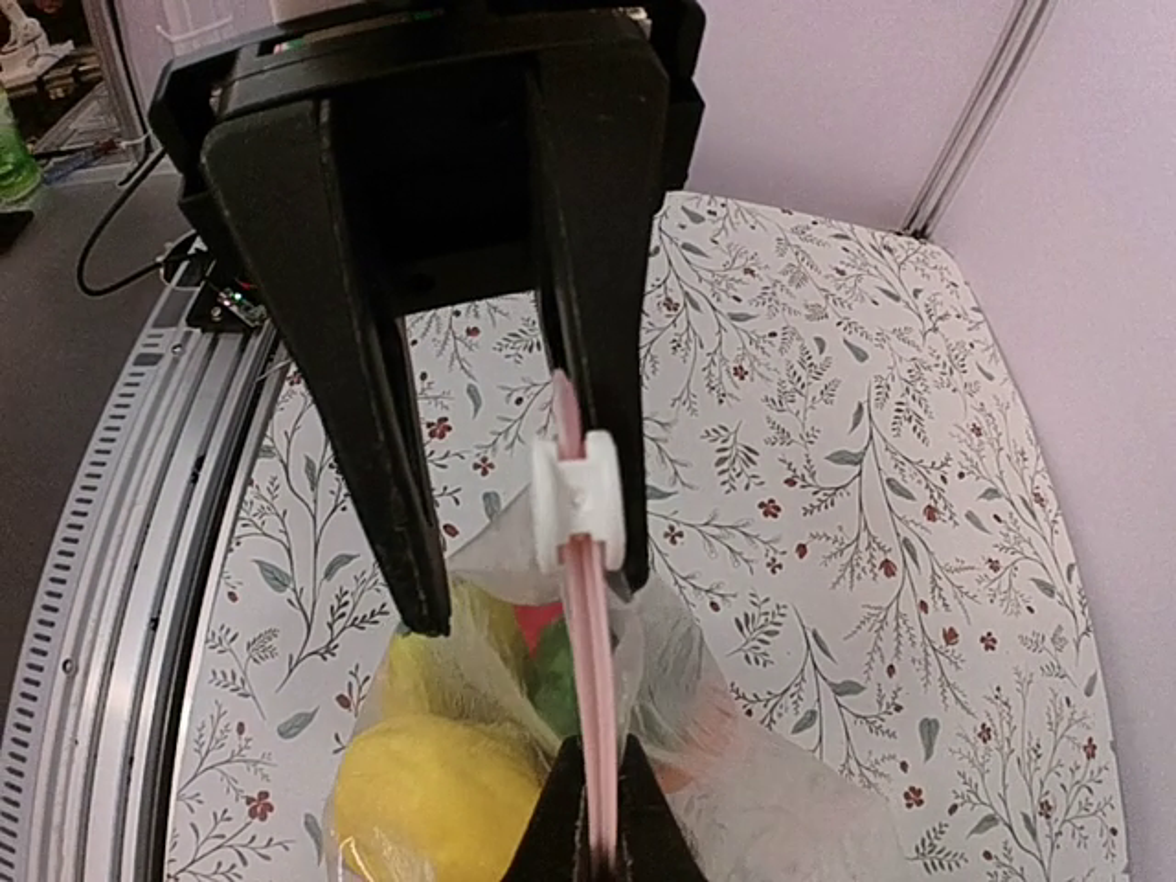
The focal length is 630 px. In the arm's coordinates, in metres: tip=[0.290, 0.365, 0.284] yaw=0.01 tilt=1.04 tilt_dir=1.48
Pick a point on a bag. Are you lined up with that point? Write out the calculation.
Bag: at (430, 763)
Spot straight below the gripper: (527, 795)
Offset right in the image ~ -0.036 m
Offset up in the image ~ 0.003 m
Image right, in the arm's axes = (cos(yaw), sin(yaw)) = (cos(0.01), sin(0.01)) = (1.000, 0.010)
Image up, in the arm's axes = (-sin(yaw), cos(yaw)) = (-0.010, 1.000)
Move = offset right * image right + offset up * image up = -0.036 * (1.000, 0.010) + 0.003 * (-0.010, 1.000) = (-0.036, 0.003) m
Target = tip + move = (0.290, 0.365) + (-0.036, 0.003) = (0.254, 0.368) m
Length of the move = sqrt((-0.036)**2 + 0.003**2) = 0.036 m
Lined up (within 0.02 m)? 0.036 >= 0.02, so no
